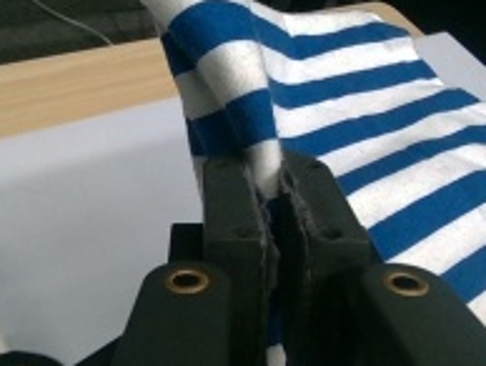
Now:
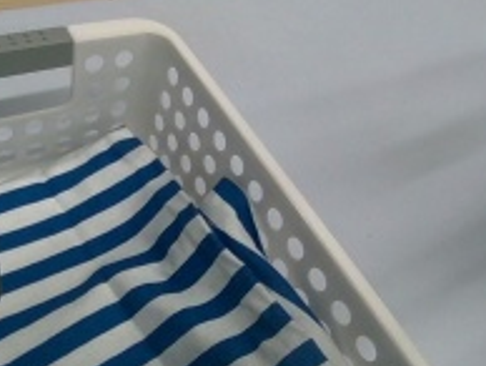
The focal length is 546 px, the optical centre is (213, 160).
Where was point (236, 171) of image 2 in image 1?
out of view
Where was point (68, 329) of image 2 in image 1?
out of view
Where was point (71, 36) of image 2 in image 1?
out of view
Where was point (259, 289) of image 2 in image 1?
out of view
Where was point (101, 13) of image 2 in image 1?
out of view
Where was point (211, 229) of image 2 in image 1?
out of view
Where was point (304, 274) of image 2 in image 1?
out of view
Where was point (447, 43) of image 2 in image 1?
hidden
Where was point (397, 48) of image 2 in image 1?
hidden
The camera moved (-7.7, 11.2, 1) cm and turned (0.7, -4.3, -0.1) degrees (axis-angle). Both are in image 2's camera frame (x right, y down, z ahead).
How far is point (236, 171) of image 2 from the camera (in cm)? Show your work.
In image 1: out of view, so can't triangulate
Depth ≈ 22.5 cm
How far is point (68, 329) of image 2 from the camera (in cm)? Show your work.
In image 1: out of view, so can't triangulate
Depth ≈ 21.3 cm
